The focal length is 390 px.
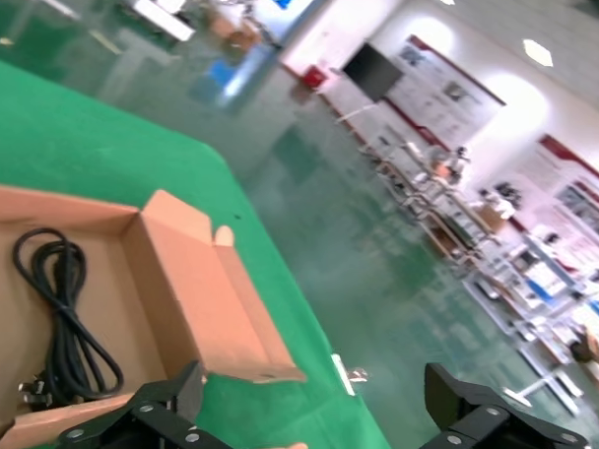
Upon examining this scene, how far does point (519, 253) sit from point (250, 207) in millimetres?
4318

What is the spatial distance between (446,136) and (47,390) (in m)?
5.66

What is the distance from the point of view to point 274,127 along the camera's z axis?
410.5 centimetres

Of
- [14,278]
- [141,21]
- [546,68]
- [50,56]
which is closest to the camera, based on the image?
[14,278]

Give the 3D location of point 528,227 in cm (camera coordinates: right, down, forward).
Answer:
(273.2, 4.1, 454.5)

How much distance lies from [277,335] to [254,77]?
491.0 cm

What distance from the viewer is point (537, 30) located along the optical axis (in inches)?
180.31

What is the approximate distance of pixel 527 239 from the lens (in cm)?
429.5

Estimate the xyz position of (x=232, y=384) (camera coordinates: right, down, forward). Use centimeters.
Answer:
(-8.3, 19.8, 47.7)

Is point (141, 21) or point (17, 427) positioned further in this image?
point (141, 21)

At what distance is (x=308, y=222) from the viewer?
2965 mm

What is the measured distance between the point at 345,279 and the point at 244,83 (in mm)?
2912

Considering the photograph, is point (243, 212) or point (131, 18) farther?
point (131, 18)

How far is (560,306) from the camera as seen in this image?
3.94 metres

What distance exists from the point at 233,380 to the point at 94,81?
2676mm

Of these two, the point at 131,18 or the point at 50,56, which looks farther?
the point at 131,18

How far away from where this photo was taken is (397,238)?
401.7 centimetres

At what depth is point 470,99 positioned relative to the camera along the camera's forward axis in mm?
5270

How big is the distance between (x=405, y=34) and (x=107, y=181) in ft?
20.86

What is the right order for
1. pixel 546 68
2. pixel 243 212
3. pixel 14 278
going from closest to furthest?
pixel 14 278 < pixel 243 212 < pixel 546 68

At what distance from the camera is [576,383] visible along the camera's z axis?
2381 millimetres

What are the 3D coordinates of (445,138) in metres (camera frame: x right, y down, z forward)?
(2.032, -1.197, 5.320)

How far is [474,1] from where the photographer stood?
5.12 meters
